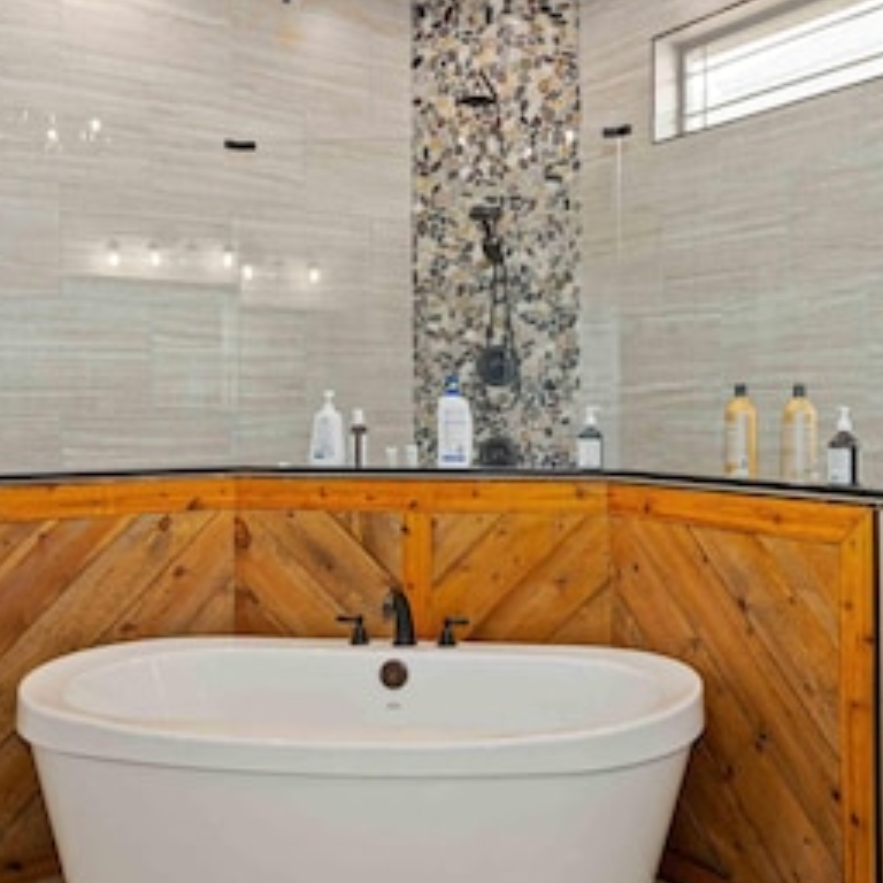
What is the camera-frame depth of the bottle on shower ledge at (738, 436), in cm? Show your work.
Opposite edges: (740, 382), (740, 478)
Physical size across the line of sight ≈ 26.4 cm
Size in the image = 478 - 382 = 96 px
Focal length ≈ 1110 px
Distance from the camera = focal length * physical size / size in the image = 1110 * 26.4 / 96 = 305.2 cm
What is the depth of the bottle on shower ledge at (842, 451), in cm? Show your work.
Opposite edges: (842, 405), (842, 486)
Physical size across the line of sight ≈ 20.7 cm
Size in the image = 486 - 405 = 81 px
Distance from the camera = focal length * physical size / size in the image = 1110 * 20.7 / 81 = 283.7 cm
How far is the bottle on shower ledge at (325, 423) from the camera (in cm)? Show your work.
Opposite edges: (329, 390), (326, 466)
Physical size across the line of sight ≈ 24.8 cm
Size in the image = sqrt((329 - 326)^2 + (466 - 390)^2) = 76 px
Distance from the camera = focal length * physical size / size in the image = 1110 * 24.8 / 76 = 362.2 cm
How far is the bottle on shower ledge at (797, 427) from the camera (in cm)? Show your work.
Opposite edges: (802, 383), (799, 483)
Physical size across the line of sight ≈ 26.7 cm
Size in the image = sqrt((802 - 799)^2 + (483 - 383)^2) = 100 px
Distance from the camera = focal length * physical size / size in the image = 1110 * 26.7 / 100 = 296.4 cm
